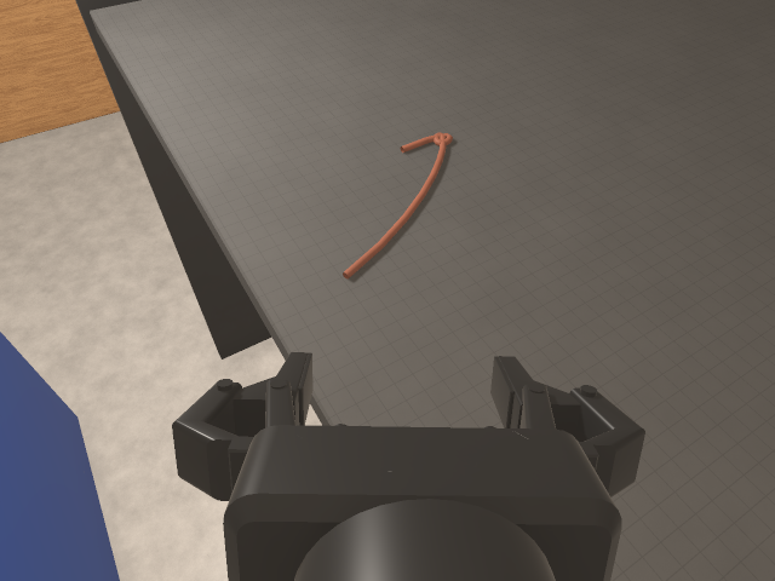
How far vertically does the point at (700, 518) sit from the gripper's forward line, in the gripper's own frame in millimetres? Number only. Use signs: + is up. -134
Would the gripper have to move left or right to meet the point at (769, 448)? right
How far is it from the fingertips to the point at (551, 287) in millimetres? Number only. 263
